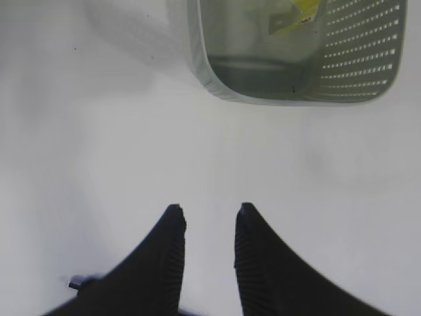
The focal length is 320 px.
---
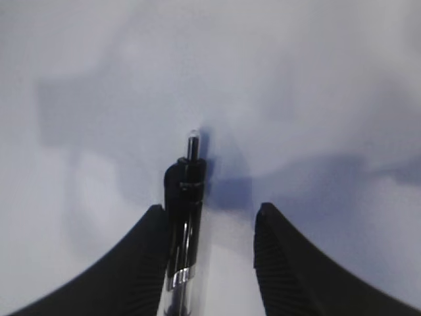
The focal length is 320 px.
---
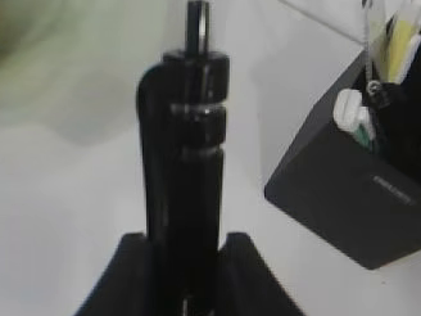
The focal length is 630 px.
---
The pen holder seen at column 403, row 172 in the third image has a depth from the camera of 26.3 centimeters.
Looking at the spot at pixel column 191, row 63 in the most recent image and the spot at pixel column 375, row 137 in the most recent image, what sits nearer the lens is the spot at pixel column 191, row 63 in the most recent image.
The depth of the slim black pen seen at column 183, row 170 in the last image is 10.5 centimeters.
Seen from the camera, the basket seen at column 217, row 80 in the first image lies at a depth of 21.1 centimeters.
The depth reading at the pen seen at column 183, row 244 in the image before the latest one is 12.6 centimeters.
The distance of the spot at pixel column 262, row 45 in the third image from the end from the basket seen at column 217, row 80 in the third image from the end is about 12.2 centimeters.
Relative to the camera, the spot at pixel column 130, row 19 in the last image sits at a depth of 36.2 centimeters.
